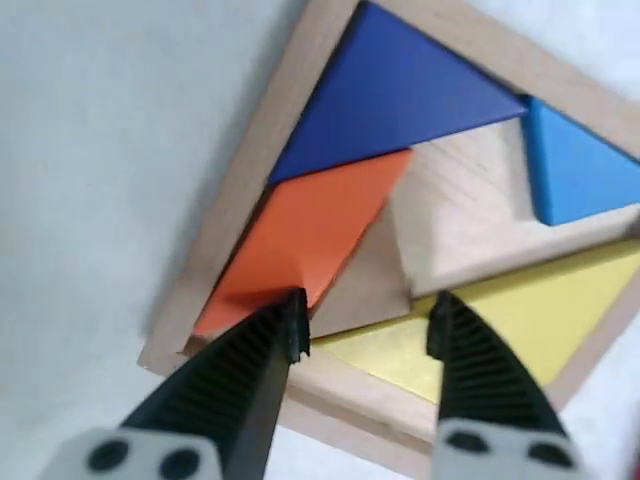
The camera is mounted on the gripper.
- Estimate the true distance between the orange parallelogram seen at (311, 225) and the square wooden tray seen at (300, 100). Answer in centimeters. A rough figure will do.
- About 3 centimeters
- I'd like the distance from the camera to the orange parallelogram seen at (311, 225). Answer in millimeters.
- About 119 millimeters
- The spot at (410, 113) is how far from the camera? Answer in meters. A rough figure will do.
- About 0.11 meters
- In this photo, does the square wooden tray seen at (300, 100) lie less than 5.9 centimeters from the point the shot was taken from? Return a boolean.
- False
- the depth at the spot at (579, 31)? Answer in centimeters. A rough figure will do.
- About 11 centimeters
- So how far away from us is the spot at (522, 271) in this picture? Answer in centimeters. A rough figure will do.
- About 13 centimeters
